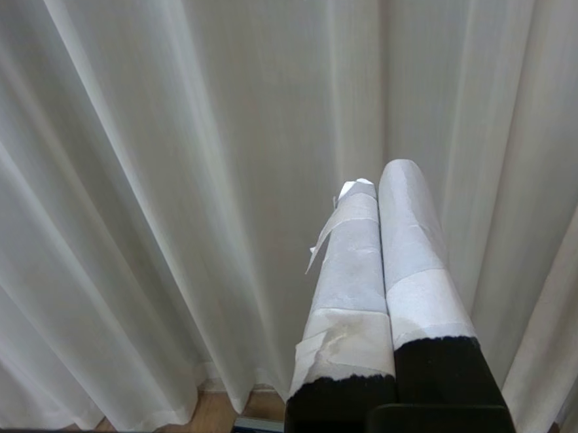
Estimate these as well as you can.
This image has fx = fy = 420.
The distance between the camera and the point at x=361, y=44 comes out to 54.8cm.
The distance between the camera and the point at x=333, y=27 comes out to 53.0cm.
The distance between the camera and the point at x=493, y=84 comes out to 53.6cm.
